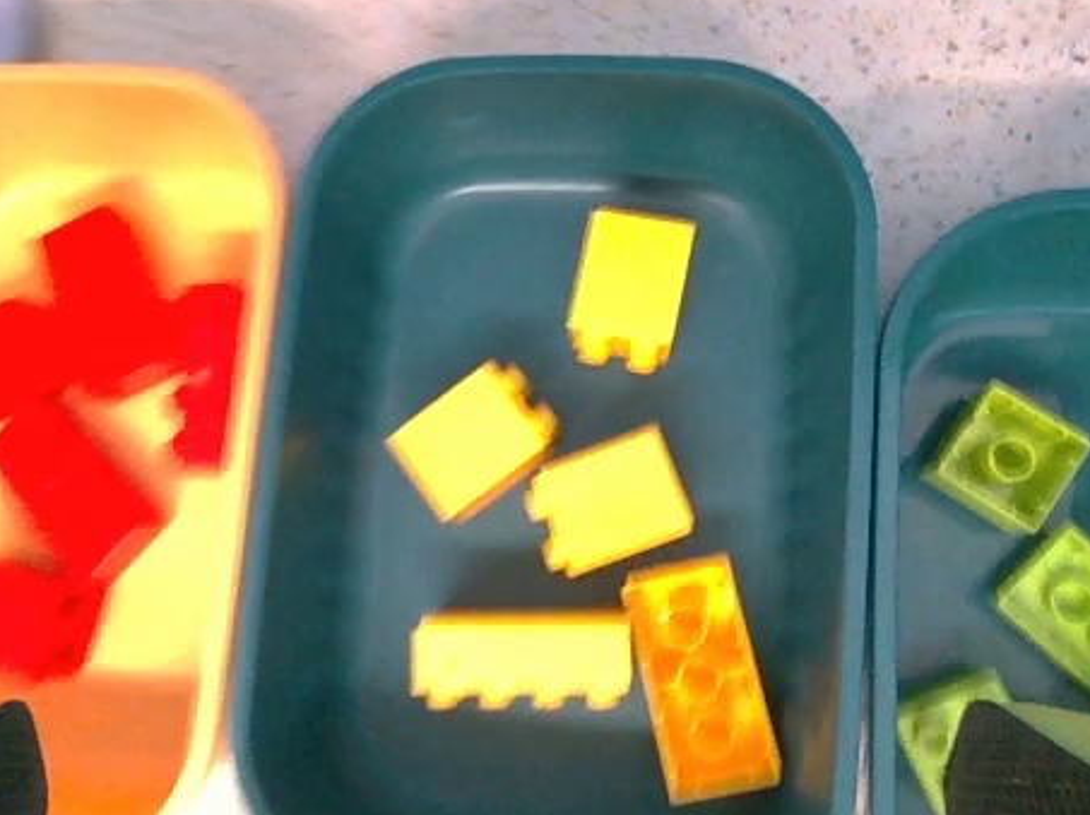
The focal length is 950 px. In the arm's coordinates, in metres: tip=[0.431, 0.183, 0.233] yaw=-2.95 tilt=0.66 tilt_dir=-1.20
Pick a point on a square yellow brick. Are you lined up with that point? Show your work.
Square yellow brick: pixel (480, 436)
Where the gripper would land, going straight down: (580, 644)
Error right in the image ≈ -0.030 m
Error up in the image ≈ 0.062 m
Image right, in the arm's axes = (cos(yaw), sin(yaw)) = (cos(-2.95), sin(-2.95)) = (-0.982, -0.190)
Image up, in the arm's axes = (-sin(yaw), cos(yaw)) = (0.190, -0.982)
Move = error right × image right + error up × image up = -0.030 × (-0.982, -0.190) + 0.062 × (0.190, -0.982) = (0.041, -0.055) m
Target = tip + move = (0.431, 0.183) + (0.041, -0.055) = (0.472, 0.128) m
Distance to move = √(0.041² + (-0.055)²) = 0.069 m
Lined up (within 0.02 m)? 0.069 ≥ 0.02, so no
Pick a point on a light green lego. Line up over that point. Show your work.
Light green lego: pixel (1071, 599)
Where the gripper would land, going straight down: (580, 644)
Error right in the image ≈ 0.144 m
Error up in the image ≈ 0.011 m
Image right, in the arm's axes = (cos(yaw), sin(yaw)) = (cos(-2.95), sin(-2.95)) = (-0.982, -0.190)
Image up, in the arm's axes = (-sin(yaw), cos(yaw)) = (0.190, -0.982)
Move = error right × image right + error up × image up = 0.144 × (-0.982, -0.190) + 0.011 × (0.190, -0.982) = (-0.139, -0.038) m
Target = tip + move = (0.431, 0.183) + (-0.139, -0.038) = (0.292, 0.145) m
Distance to move = √((-0.139)² + (-0.038)²) = 0.144 m
Lined up already (within 0.02 m)? 0.144 ≥ 0.02, so no
